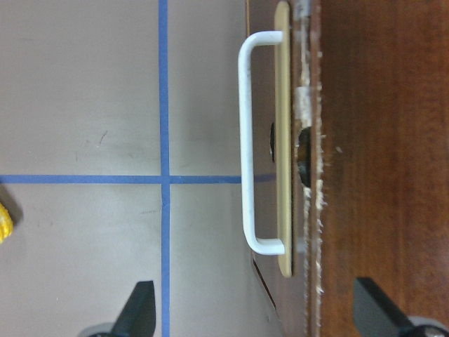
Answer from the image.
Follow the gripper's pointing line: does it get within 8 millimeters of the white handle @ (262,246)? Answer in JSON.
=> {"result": false}
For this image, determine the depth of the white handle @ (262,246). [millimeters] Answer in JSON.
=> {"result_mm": 252}
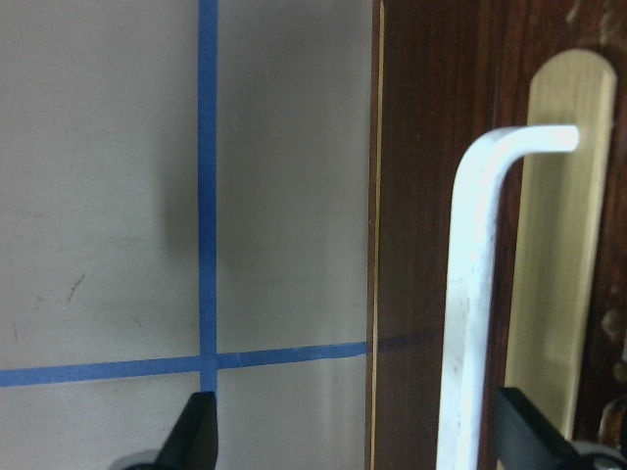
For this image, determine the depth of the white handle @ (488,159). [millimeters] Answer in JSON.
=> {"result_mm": 123}
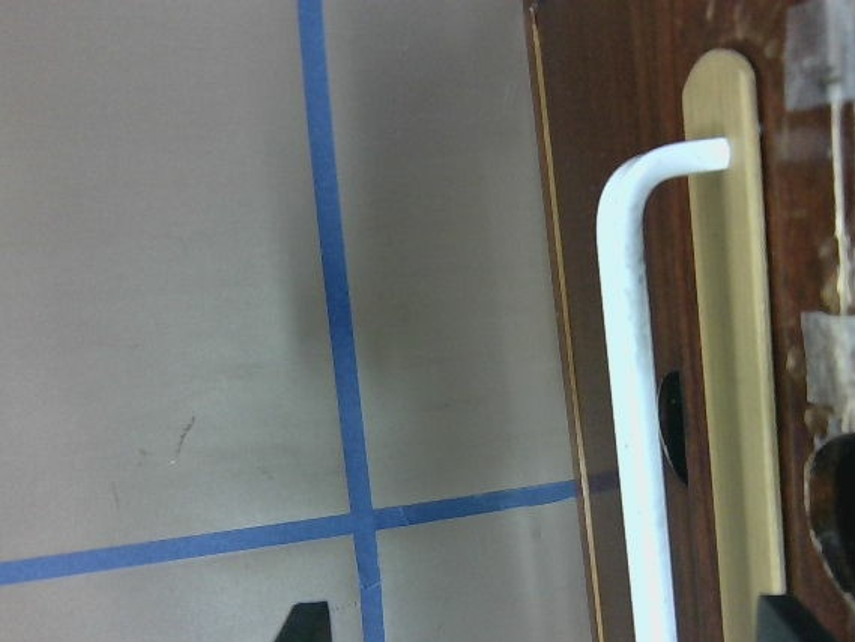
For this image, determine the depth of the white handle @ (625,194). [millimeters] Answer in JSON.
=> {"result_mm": 164}
